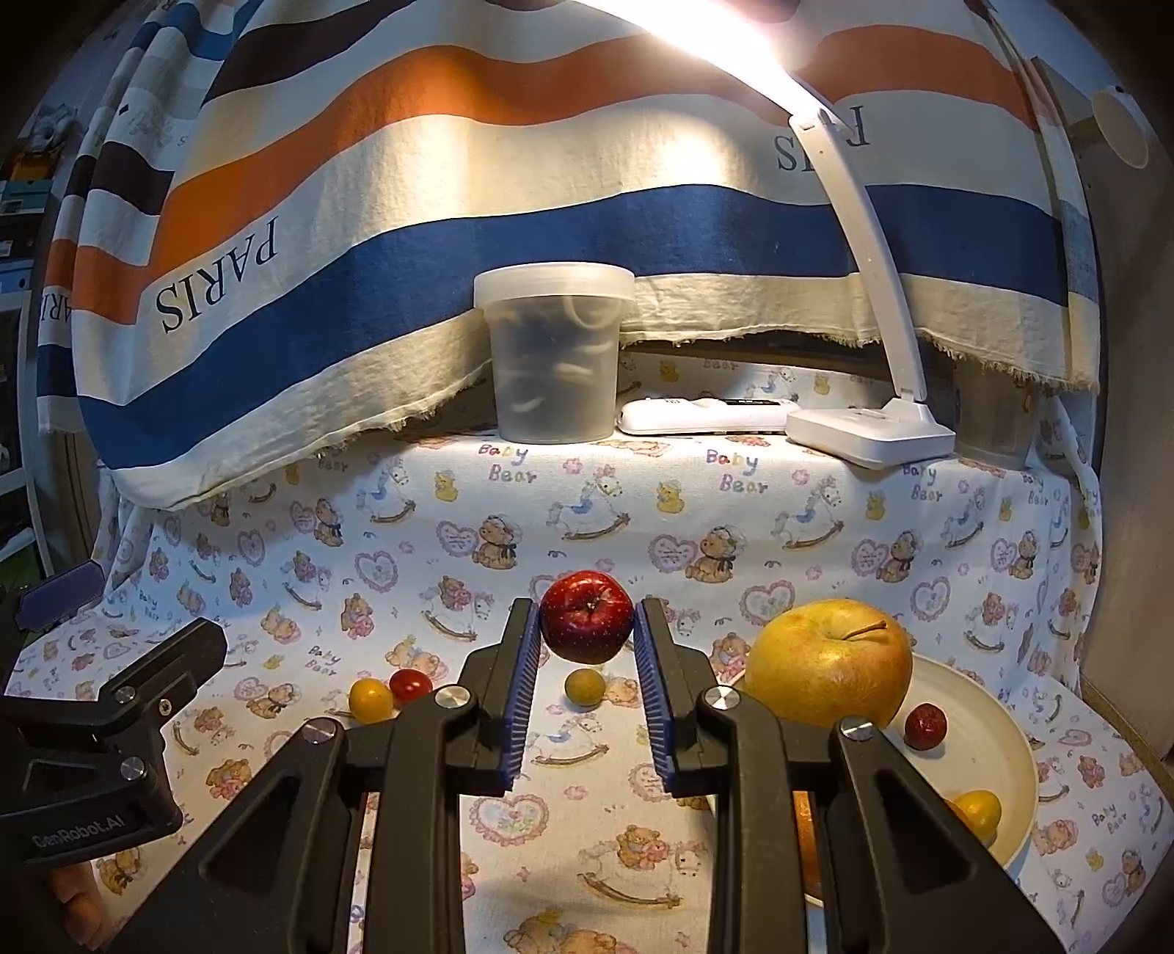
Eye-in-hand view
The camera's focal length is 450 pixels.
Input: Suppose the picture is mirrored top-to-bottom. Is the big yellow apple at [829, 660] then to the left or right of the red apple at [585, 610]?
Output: right
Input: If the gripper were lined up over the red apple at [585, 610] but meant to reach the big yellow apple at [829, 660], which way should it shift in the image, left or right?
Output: right
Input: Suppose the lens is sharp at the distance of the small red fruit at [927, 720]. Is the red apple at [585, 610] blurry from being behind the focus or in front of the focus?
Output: in front of the focus
